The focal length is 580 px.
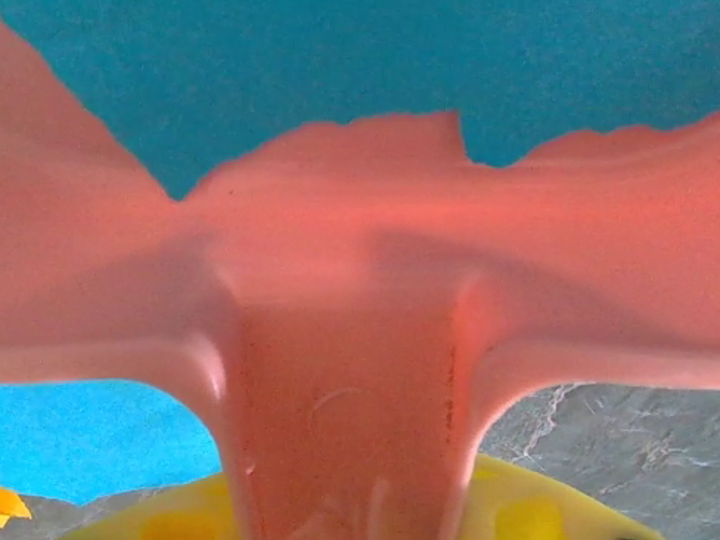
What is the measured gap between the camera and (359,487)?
68 mm

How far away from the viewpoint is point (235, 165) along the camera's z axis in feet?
0.25

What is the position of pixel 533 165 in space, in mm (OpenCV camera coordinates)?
(22, -13, 75)

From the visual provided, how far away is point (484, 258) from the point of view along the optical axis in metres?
0.06

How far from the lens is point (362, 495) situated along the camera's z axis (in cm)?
6.9

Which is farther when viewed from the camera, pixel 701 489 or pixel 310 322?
pixel 701 489

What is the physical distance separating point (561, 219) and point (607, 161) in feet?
0.04

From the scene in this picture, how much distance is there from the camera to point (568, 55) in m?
0.07

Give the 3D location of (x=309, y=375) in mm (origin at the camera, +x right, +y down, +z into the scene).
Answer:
(-6, 11, 63)

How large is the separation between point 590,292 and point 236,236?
39 millimetres

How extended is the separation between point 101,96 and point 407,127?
4.0 cm

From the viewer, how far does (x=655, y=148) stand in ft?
0.24

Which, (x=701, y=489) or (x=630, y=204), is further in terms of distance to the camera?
(x=701, y=489)

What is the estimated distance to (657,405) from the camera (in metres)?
0.13

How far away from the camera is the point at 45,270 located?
2.54 inches

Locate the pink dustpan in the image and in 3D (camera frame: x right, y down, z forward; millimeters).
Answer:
(350, 245), at (-1, -3, 64)
